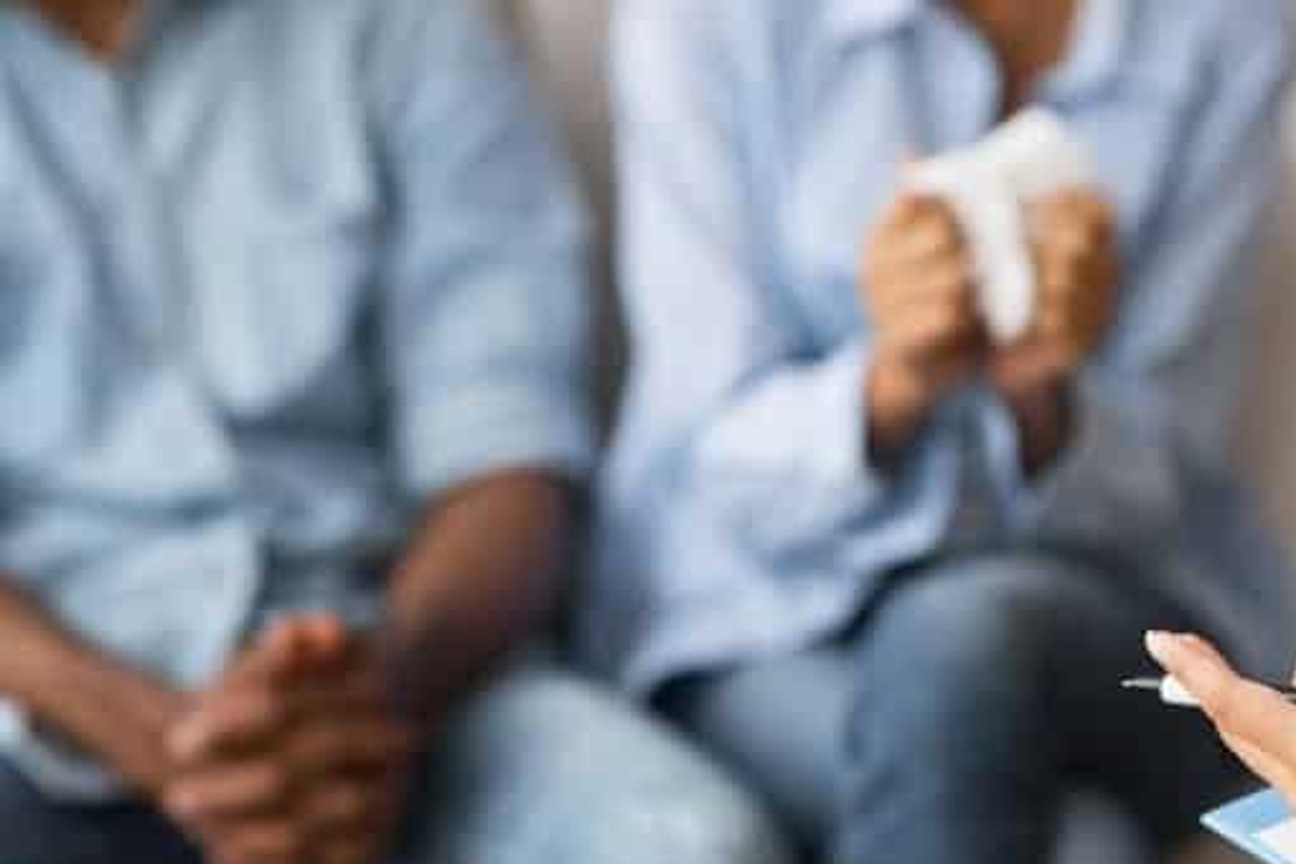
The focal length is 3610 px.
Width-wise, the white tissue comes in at 0.14 meters.
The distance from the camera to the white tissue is 2.22 meters.
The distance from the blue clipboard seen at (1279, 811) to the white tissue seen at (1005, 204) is 0.72 meters.
